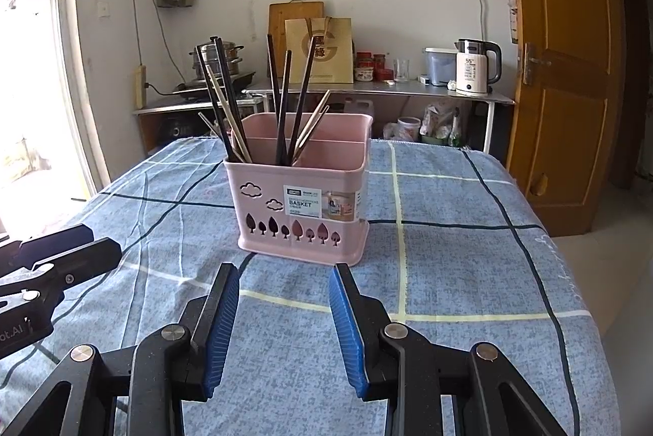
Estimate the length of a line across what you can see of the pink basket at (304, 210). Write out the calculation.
Physical size ~ 14.0 cm
Edges: (230, 185), (364, 190)
Size in pixels = sqrt((364 - 230)**2 + (190 - 185)**2) = 134 px
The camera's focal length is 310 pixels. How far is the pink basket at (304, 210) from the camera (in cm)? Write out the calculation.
Distance = focal length * physical size / size in pixels = 310 * 14.0 / 134 = 32.4 cm
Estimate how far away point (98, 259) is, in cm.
14.5
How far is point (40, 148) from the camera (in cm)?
289.9
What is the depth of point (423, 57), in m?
1.41
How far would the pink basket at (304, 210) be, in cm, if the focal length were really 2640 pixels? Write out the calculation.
Distance = focal length * physical size / size in pixels = 2640 * 14.0 / 134 = 275.8 cm
